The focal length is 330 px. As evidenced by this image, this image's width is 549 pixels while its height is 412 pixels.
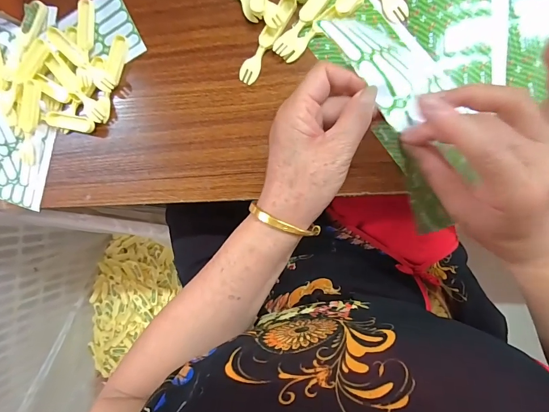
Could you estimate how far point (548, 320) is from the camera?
10.30 inches

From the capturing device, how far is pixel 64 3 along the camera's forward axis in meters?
0.437

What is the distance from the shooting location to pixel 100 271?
1.119m

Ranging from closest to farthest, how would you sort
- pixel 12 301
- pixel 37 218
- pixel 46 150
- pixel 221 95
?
pixel 221 95 < pixel 46 150 < pixel 37 218 < pixel 12 301

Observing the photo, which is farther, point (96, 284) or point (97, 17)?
point (96, 284)

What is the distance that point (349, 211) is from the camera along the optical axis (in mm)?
465

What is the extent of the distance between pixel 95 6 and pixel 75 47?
0.186 feet

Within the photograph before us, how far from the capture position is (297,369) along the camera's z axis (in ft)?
0.667

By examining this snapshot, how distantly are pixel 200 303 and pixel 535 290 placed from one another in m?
0.272

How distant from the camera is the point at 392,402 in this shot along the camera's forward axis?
180 mm

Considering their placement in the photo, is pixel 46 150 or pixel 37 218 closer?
pixel 46 150

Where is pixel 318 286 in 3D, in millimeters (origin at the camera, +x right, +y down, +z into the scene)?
(50, 90, 364)

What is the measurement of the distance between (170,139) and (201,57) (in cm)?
10.4

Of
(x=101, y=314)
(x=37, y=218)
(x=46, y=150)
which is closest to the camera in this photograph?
(x=46, y=150)

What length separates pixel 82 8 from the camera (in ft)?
1.374

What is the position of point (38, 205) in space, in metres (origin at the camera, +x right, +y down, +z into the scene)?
(-0.313, -0.001, 0.458)

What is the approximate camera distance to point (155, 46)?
41.4 cm

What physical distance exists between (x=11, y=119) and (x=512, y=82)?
1.935 ft

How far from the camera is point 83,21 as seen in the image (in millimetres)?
421

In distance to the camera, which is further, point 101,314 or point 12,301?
point 101,314

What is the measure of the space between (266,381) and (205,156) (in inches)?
10.62

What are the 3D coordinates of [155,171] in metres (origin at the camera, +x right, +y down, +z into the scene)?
(-0.147, -0.043, 0.420)

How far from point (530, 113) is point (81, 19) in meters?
0.484
